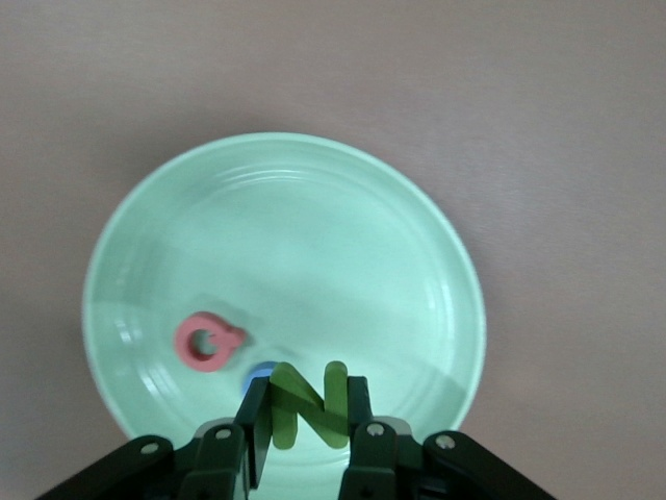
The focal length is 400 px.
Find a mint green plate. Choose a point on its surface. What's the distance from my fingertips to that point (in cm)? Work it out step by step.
Where the fingertips would meet: pixel (308, 398), depth ≈ 16.4 cm
Mint green plate: pixel (289, 234), depth ≈ 20.8 cm
Forward = object depth - fingertip depth = 20.8 - 16.4 = 4.4 cm
Right of the fingertips ≈ -1.3 cm
Down from the fingertips ≈ -6.8 cm
Distance = √(forward² + right² + down²) = √(4.4² + (-1.3)² + (-6.8)²) = 8.2 cm
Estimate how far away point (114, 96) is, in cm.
20.7
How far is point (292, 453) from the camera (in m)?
0.227
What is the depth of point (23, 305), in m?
0.231
